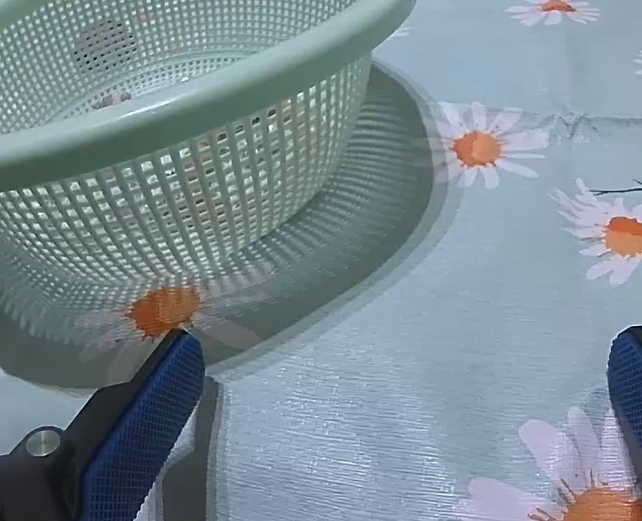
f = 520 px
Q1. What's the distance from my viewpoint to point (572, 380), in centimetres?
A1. 11.6cm.

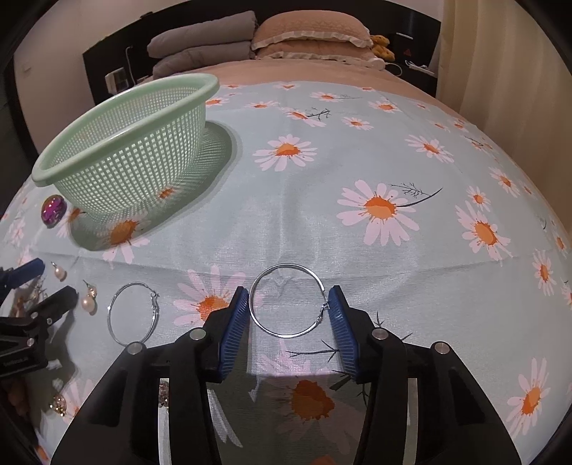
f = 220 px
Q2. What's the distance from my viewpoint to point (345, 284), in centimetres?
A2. 11.8cm.

